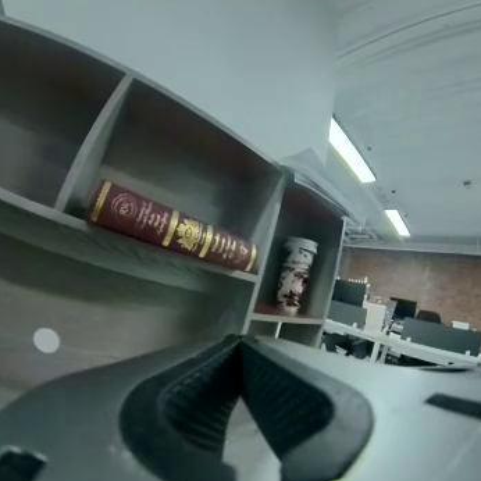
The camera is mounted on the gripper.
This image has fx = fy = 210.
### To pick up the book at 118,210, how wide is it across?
4.2 cm.

